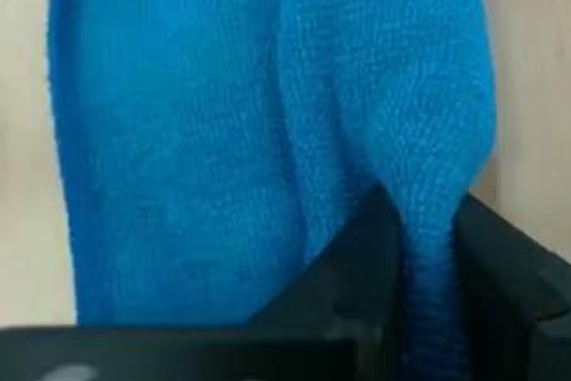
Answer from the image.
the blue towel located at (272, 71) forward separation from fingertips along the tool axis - 1.0 inches.
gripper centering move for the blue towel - Left 1.2 inches, up 0.8 inches.
